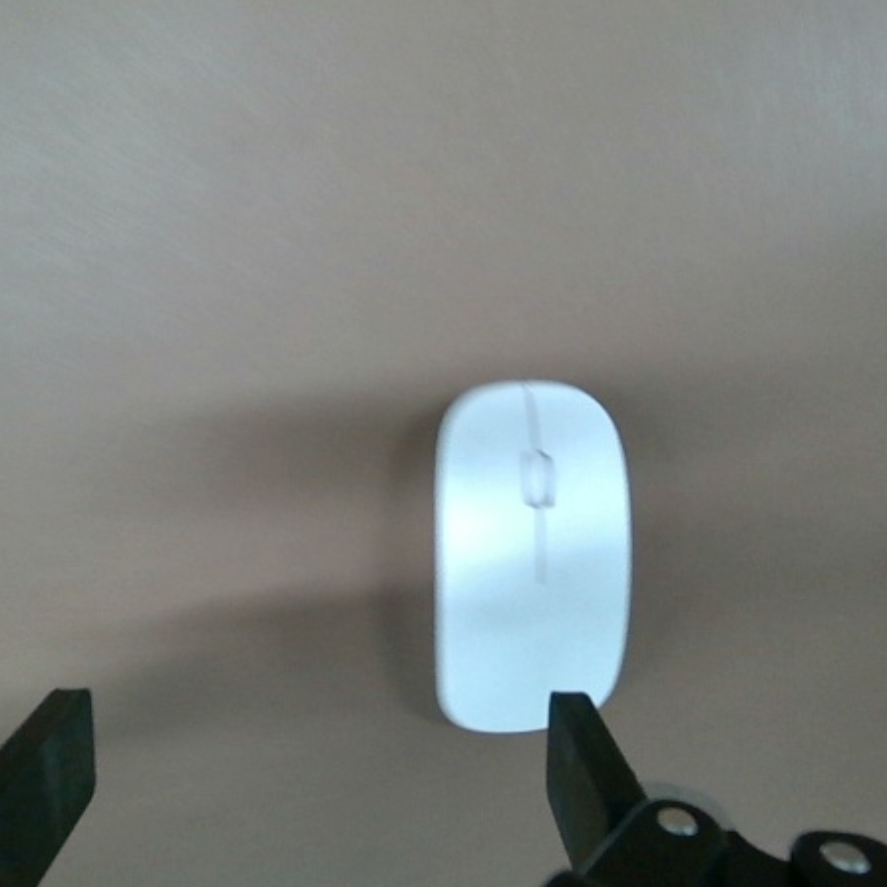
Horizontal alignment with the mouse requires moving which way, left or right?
Right.
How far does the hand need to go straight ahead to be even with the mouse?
Approx. 6.6 cm.
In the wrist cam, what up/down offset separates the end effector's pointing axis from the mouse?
Up 1.0 cm.
